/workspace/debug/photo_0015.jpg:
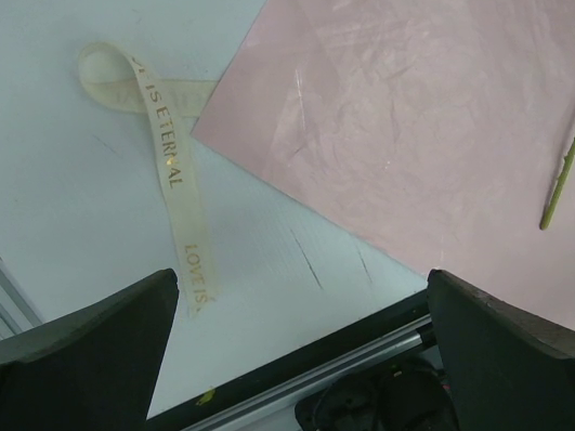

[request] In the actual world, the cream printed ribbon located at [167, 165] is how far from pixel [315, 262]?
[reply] 13.7 cm
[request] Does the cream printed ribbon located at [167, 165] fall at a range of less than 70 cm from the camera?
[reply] Yes
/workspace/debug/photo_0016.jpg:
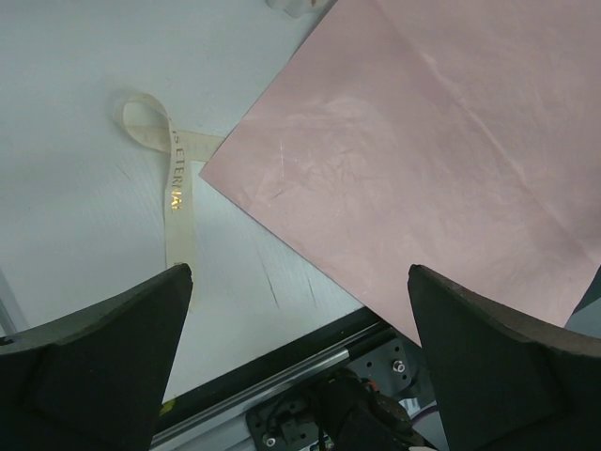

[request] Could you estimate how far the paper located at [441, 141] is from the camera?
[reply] 43.5 cm
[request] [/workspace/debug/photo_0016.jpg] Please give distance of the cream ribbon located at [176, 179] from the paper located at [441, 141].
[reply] 30.3 cm
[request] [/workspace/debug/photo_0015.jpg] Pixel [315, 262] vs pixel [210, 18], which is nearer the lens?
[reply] Pixel [210, 18]
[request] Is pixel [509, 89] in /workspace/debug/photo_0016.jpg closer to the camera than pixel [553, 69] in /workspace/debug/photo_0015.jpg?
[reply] No
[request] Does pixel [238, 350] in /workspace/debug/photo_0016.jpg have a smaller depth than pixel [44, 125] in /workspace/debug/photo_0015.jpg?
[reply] No
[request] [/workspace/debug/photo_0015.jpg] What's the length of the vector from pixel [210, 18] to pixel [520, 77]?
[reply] 23.1 cm
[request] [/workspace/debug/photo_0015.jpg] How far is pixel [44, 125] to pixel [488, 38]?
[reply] 32.2 cm
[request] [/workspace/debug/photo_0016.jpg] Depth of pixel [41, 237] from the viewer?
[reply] 30.5 cm
